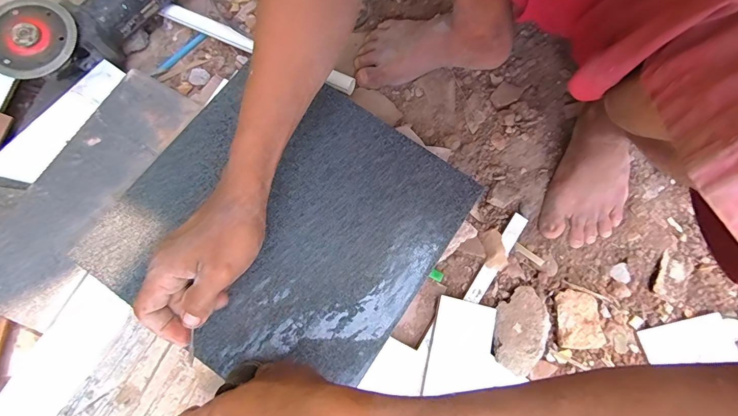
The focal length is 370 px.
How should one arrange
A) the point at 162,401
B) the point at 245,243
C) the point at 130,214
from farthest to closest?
the point at 130,214 > the point at 162,401 > the point at 245,243

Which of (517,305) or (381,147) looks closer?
(381,147)

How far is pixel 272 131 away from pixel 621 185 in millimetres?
443

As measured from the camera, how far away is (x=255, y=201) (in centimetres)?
29.1

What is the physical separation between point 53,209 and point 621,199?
0.671 metres

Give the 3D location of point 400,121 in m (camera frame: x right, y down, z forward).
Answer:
(0.043, -0.119, 0.508)

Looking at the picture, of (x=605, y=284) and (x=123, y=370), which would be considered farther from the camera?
(x=605, y=284)

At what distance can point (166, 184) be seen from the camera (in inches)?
14.68

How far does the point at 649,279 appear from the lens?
0.468 m

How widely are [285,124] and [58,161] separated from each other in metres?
0.290

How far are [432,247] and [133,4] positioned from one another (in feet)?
1.583

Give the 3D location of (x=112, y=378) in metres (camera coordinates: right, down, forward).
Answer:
(-0.232, 0.153, 0.333)

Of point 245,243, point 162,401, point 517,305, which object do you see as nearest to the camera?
point 245,243

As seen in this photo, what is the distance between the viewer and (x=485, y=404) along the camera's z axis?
0.189m

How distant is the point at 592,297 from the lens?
0.453 metres

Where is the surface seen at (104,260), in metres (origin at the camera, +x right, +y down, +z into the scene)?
(-0.252, 0.050, 0.352)

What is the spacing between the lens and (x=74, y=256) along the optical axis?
13.83 inches

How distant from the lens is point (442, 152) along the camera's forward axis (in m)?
0.489

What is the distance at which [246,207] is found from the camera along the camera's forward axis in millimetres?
285

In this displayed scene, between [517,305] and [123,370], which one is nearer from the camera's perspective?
[123,370]

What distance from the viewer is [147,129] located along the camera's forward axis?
0.441m

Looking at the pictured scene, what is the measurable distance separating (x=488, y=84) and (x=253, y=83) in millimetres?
357

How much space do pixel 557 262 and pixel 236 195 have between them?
0.393m
